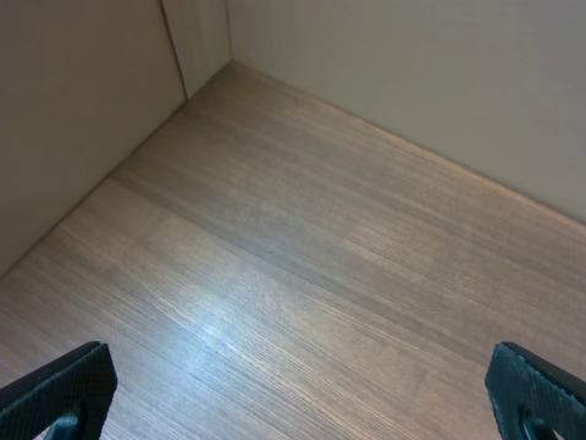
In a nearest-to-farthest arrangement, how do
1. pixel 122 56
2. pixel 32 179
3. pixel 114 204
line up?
pixel 32 179
pixel 122 56
pixel 114 204

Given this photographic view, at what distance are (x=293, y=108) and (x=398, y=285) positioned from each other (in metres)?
0.32

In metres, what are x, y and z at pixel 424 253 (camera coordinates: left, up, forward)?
(-0.164, -0.042, 0.490)

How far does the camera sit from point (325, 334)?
0.44 metres

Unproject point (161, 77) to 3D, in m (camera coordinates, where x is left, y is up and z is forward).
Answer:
(0.181, 0.197, 0.553)

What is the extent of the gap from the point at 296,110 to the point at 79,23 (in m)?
0.30

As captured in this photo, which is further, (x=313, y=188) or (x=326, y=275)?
(x=313, y=188)

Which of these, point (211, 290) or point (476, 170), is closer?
point (211, 290)

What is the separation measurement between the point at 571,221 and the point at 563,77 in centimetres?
20.9

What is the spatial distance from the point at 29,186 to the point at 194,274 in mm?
208

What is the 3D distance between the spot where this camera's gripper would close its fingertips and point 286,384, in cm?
34.9

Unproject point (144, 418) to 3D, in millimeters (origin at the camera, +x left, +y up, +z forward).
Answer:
(149, -199, 400)

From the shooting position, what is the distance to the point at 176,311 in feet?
1.49

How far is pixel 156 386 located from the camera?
1.361 ft

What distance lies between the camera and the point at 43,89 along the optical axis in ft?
1.36

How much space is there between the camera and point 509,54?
1.351ft

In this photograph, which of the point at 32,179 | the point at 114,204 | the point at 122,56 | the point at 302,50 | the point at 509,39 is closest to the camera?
the point at 509,39

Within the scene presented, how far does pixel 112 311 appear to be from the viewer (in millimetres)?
456

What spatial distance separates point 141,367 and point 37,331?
0.13 meters

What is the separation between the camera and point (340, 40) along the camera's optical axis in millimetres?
525

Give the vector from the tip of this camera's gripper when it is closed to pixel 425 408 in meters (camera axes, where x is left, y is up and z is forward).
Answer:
(-0.135, -0.161, 0.307)

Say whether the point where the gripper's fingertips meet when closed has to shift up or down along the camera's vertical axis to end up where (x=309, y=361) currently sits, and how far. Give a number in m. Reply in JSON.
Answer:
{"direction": "down", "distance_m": 0.118}

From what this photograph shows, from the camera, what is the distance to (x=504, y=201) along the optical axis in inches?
20.76

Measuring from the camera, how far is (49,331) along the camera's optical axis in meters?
0.44

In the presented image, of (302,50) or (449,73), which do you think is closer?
(449,73)

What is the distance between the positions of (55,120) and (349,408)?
17.42 inches

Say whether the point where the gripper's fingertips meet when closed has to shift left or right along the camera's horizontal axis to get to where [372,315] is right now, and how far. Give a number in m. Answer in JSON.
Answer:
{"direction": "right", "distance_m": 0.090}
